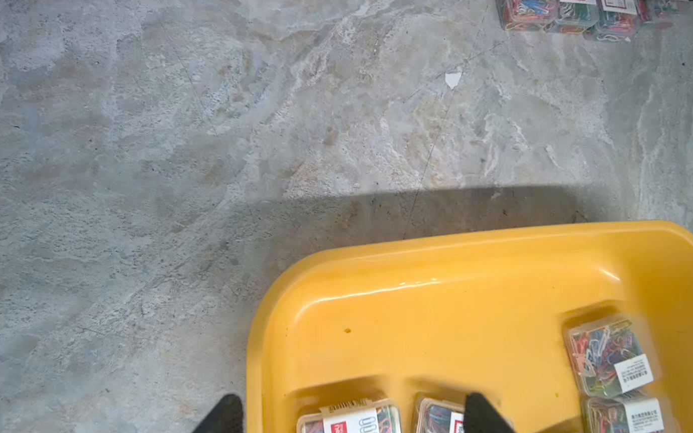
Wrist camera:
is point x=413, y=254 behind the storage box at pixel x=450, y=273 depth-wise no
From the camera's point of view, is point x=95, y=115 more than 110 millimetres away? yes
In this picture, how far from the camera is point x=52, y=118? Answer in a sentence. Measured from the camera, point x=52, y=118 is 23.9 centimetres away.
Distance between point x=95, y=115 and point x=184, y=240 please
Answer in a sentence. The straight-line distance between point x=95, y=115 and point x=184, y=240 is 10.7 centimetres.
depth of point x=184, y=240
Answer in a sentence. Point x=184, y=240 lies at roughly 24.3 centimetres from the camera.
